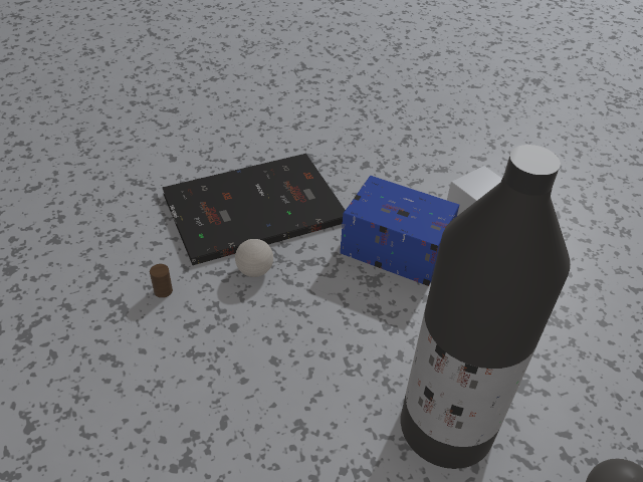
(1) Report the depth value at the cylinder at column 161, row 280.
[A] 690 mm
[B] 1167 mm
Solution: [A] 690 mm
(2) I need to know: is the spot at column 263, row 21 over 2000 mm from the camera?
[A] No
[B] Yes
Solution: [A] No
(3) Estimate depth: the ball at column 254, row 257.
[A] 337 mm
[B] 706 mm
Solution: [B] 706 mm
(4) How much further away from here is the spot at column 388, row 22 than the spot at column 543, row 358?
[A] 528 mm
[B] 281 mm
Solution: [A] 528 mm
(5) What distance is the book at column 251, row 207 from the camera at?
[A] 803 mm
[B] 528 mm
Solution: [A] 803 mm
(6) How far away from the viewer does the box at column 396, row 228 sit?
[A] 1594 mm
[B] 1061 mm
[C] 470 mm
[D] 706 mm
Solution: [D] 706 mm
